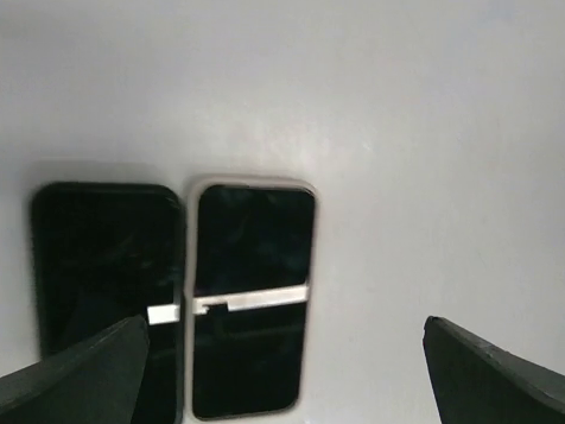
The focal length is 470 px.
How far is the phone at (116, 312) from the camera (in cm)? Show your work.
Real size ≈ 7.1 cm
Endpoints: (37, 312), (179, 312)
Apparent size = 179 − 37 = 142 px
Depth = focal length × real size / apparent size = 470 × 7.1 / 142 = 23.5 cm
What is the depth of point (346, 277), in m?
0.299
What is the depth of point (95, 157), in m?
0.232
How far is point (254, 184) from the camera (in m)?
0.255
